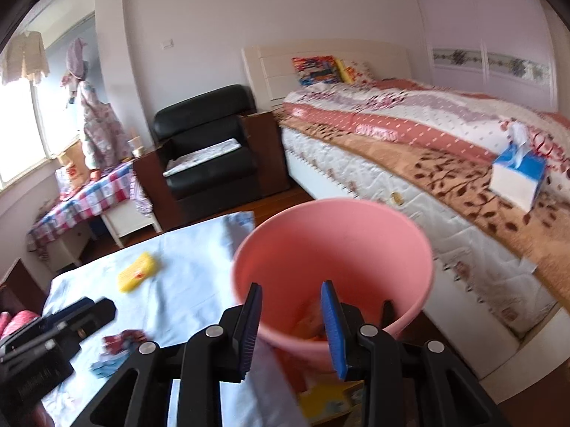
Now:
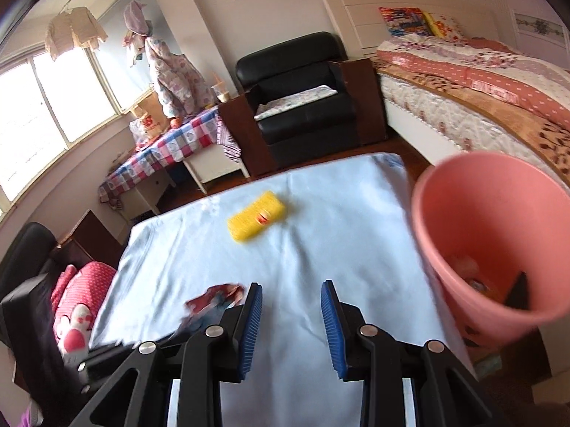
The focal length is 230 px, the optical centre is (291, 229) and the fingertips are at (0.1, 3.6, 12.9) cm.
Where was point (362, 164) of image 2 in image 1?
[214, 225]
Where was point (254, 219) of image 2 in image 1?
[133, 275]
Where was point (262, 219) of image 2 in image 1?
[139, 275]
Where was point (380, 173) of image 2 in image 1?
[226, 232]
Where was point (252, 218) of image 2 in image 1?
[132, 274]
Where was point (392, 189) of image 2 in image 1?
[230, 246]
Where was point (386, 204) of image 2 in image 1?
[223, 259]
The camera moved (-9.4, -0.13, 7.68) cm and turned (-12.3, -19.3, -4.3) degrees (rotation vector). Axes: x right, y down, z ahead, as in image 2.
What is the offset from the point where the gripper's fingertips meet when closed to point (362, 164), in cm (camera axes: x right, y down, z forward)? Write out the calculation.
Same point in image 1: (214, 225)
Lens distortion: too large to triangulate
Depth ≈ 30.0 cm
Right of the camera ≈ 9.9 cm
Down from the camera ≈ -9.1 cm
From the fingertips = (right, down, depth) - fingertips = (9.9, -9.1, 30.0) - (0.1, 3.6, 12.9) = (9.8, -12.7, 17.1) cm
Between the fingers? no
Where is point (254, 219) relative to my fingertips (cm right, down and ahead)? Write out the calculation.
Same point in image 1: (133, 275)
Lens distortion: too large to triangulate
Depth ≈ 30.0 cm
Right of the camera = (x - centre x) · depth / focal length = (254 - 291) · 30.0 / 230 = -4.8 cm
Down from the camera = (y - centre y) · depth / focal length = (219 - 229) · 30.0 / 230 = -1.3 cm
From the fingertips = (right, down, depth) - fingertips = (-4.8, -1.3, 30.0) - (0.1, 3.6, 12.9) = (-4.9, -4.9, 17.1) cm
Between the fingers? no
